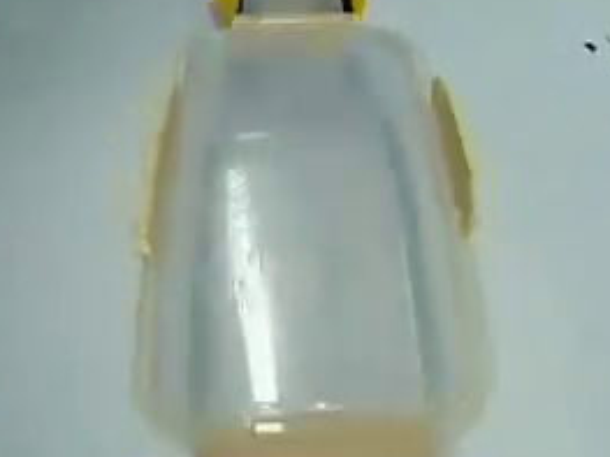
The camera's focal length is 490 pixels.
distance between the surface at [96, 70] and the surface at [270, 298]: 20.3 cm
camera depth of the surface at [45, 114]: 27.8 cm
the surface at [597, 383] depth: 20.0 cm
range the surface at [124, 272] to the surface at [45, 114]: 13.5 cm
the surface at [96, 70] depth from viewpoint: 29.7 cm
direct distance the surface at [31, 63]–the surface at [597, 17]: 47.7 cm
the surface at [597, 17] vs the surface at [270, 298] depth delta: 14.1 cm
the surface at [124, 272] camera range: 22.4 cm
